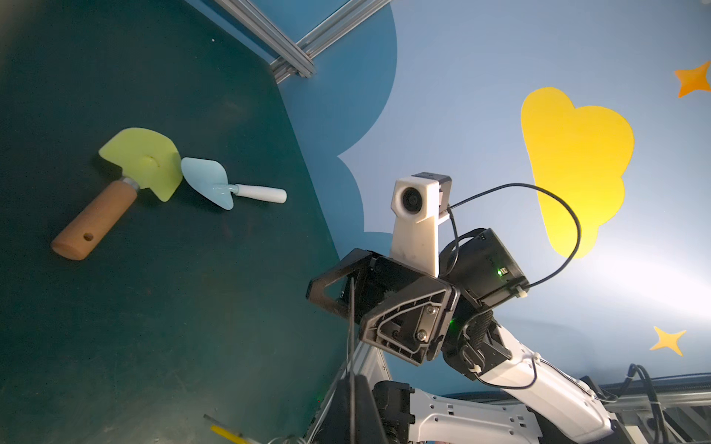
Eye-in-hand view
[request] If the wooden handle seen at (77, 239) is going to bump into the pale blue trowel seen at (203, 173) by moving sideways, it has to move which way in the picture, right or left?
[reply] Right
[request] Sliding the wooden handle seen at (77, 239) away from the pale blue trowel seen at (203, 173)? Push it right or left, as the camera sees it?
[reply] Left
